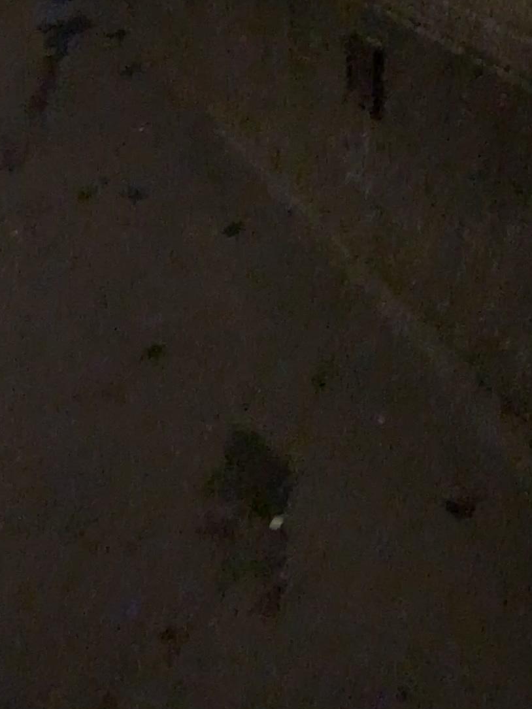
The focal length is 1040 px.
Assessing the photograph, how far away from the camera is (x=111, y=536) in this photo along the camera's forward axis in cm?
168

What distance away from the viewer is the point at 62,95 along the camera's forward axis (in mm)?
3066

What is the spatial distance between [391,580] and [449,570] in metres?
0.09

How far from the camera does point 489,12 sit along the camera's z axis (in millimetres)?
1438

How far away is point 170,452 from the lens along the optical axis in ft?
5.96

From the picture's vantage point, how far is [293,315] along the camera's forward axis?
211 cm

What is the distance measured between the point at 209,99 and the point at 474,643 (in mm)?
1701

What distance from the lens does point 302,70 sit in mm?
2134

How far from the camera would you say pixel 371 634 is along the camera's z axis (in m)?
1.50

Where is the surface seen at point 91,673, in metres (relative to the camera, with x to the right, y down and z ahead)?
(-0.24, 0.45, 1.48)

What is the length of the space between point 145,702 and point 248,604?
0.68ft

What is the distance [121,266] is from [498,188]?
1036mm

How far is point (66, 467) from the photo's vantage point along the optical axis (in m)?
1.81

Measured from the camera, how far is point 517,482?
1.63 metres

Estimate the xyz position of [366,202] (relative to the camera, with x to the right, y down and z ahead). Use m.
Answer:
(0.20, -0.30, 2.02)

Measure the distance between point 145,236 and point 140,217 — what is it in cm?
10

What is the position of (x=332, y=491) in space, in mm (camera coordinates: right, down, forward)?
(109, 226, 1718)
